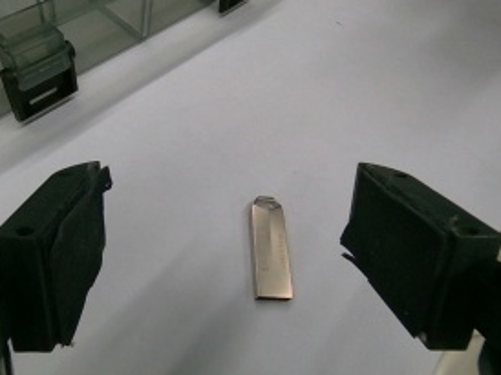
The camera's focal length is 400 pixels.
- the small silver USB stick at pixel (271, 249) width (real): 1.4 cm.
- lens-to-small silver USB stick at pixel (271, 249) distance: 14.4 cm.
- the white table sheet at pixel (328, 81) → the small silver USB stick at pixel (271, 249) length: 10.2 cm.
